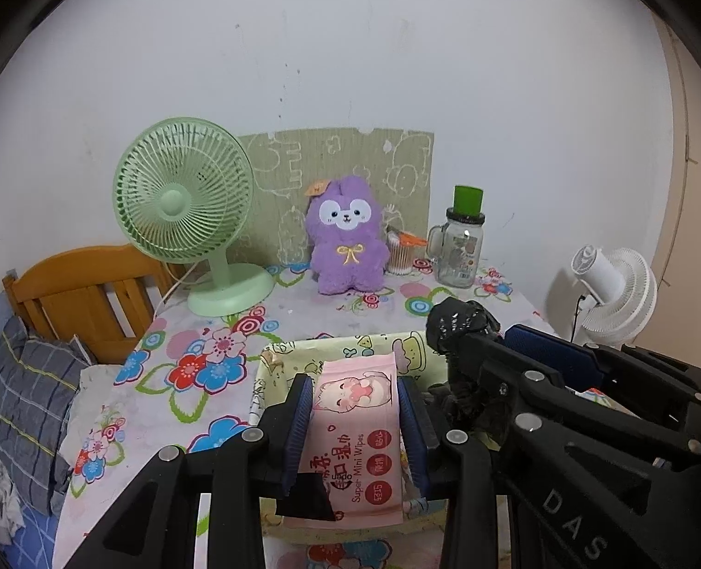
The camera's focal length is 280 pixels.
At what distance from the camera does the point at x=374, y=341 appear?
The point at x=374, y=341 sits about 24.3 cm away.
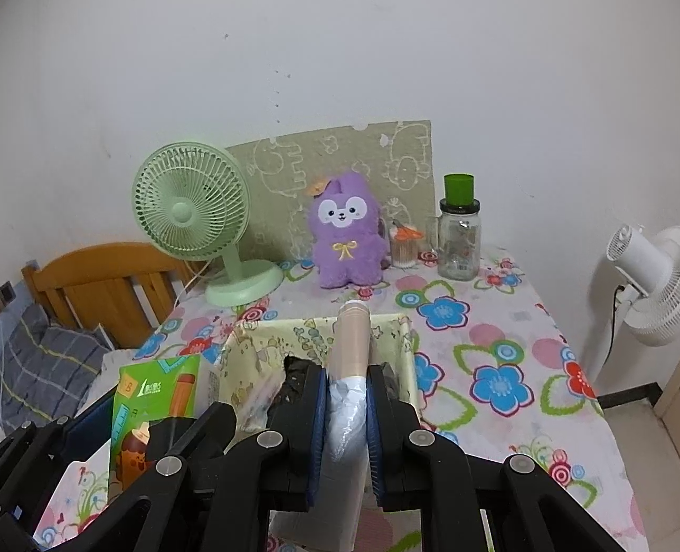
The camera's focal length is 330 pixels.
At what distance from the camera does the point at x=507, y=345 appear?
The point at x=507, y=345 sits about 39.7 cm away.
